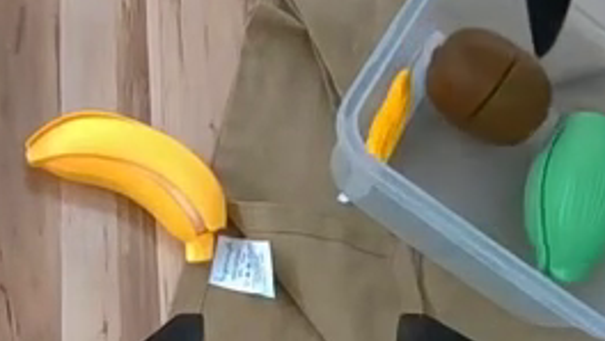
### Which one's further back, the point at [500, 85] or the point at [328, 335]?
point at [500, 85]

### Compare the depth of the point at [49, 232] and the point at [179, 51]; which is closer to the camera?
point at [49, 232]

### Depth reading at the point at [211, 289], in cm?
34.6

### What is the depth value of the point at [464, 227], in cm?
32.6

